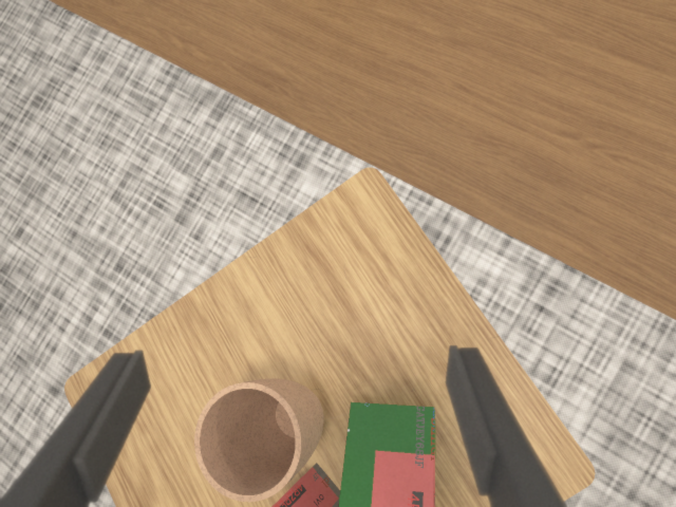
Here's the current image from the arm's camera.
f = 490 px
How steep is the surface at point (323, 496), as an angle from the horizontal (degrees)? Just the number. 67
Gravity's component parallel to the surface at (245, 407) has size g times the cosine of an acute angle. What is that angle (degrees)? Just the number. 7
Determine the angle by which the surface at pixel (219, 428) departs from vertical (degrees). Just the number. 2
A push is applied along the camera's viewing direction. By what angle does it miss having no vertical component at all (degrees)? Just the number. 75
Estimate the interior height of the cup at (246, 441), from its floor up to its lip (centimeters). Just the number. 11.8
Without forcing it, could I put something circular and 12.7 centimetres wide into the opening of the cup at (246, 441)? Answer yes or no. no
